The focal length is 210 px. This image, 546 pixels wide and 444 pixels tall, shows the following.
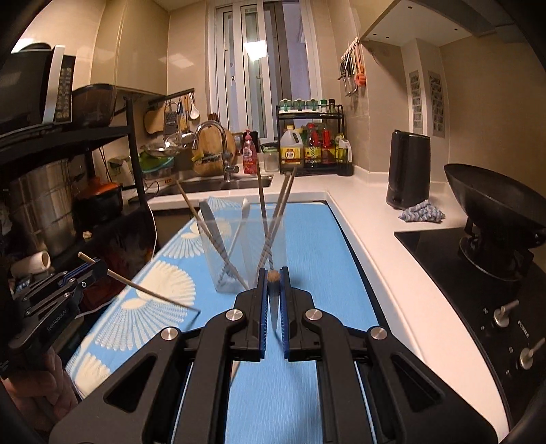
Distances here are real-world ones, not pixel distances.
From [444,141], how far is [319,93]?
2.869ft

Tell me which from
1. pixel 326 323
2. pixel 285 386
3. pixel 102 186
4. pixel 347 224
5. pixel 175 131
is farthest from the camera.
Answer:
pixel 175 131

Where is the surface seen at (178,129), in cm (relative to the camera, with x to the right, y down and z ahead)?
(-65.3, -65.5, 124.6)

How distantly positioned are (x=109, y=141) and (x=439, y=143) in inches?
57.69

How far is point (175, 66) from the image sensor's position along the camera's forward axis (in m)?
1.07

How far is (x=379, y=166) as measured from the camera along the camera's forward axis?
2.766ft

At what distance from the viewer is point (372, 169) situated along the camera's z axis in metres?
0.85

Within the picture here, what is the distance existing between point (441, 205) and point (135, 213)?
1231 millimetres

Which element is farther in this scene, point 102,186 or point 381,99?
point 381,99

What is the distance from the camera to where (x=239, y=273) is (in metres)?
0.37

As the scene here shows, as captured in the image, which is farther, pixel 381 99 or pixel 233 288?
pixel 381 99

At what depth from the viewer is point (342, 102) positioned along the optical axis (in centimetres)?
109.1

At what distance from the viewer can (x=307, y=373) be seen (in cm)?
22.0

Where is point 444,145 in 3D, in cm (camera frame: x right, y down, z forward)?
(74.7, -34.1, 63.5)

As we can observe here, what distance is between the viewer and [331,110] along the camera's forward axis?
1087 millimetres

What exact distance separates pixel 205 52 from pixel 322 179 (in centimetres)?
121.0

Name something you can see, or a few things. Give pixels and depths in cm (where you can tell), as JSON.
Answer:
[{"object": "black kettle", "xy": [407, 171], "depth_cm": 51.2}, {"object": "wok", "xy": [494, 202]}, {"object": "rag", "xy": [421, 213], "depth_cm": 48.2}]

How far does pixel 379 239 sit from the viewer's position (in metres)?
0.42
